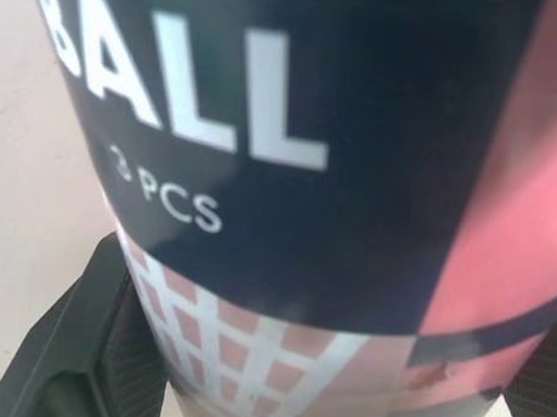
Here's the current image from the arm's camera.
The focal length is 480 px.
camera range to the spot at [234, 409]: 2.4 inches.
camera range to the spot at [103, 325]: 2.4 inches.
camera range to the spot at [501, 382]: 2.5 inches.
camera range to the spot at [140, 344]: 2.6 inches.
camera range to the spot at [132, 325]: 2.5 inches.
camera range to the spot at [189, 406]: 2.7 inches.
